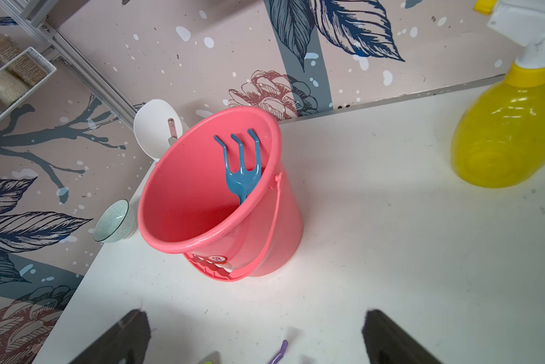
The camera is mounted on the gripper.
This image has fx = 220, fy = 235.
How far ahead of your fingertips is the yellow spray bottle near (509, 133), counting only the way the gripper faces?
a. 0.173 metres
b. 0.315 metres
a. 0.173 metres
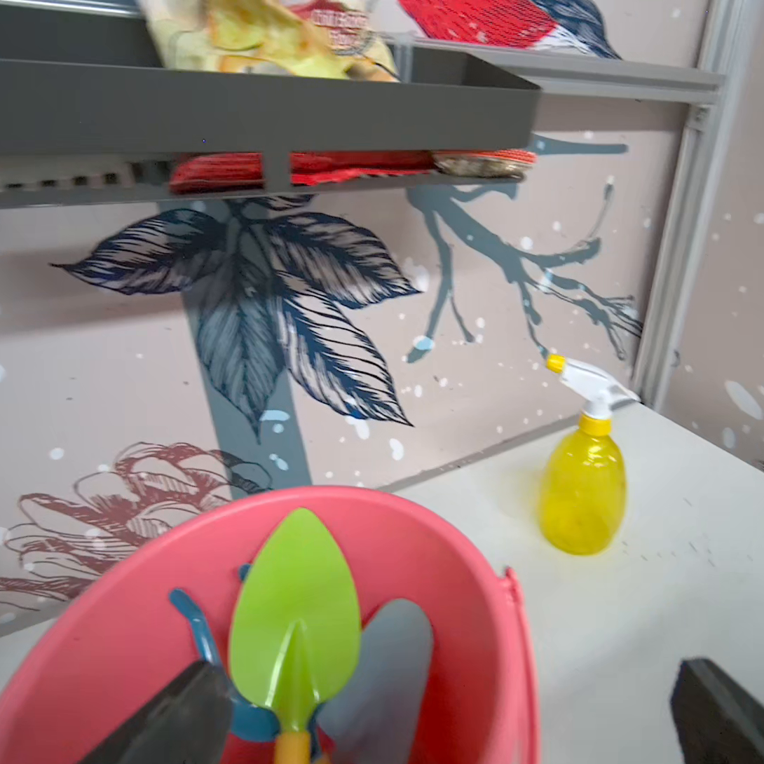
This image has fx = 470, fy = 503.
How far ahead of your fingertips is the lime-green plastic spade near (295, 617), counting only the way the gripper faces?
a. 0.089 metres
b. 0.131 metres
b. 0.131 metres
